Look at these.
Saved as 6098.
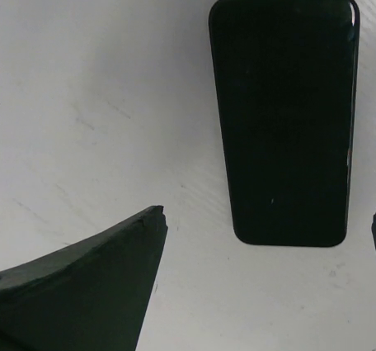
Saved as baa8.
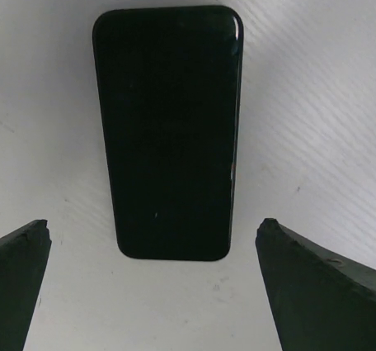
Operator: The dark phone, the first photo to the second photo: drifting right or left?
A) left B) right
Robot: A
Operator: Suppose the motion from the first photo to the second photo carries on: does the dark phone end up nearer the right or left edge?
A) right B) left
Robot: B
